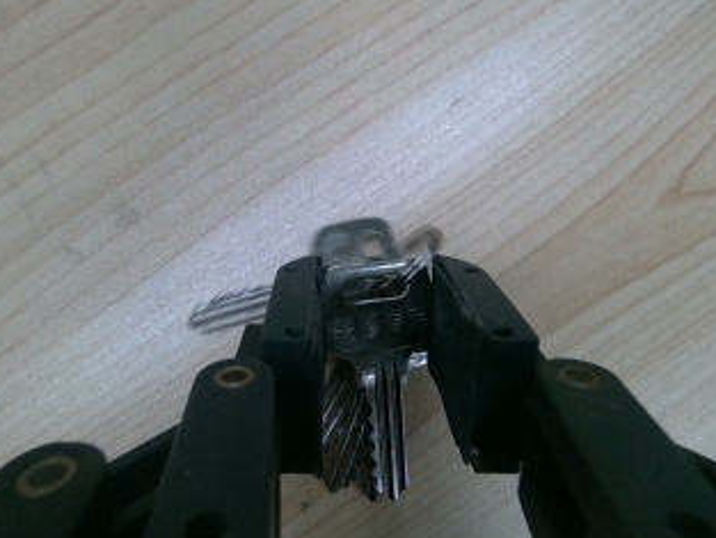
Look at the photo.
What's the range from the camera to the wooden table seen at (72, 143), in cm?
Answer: 12.0 centimetres.
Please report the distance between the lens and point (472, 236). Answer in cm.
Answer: 12.3 centimetres.
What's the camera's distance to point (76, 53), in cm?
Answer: 12.2 centimetres.
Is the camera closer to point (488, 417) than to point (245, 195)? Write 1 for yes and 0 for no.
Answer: 1
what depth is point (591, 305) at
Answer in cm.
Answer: 12.2 centimetres.
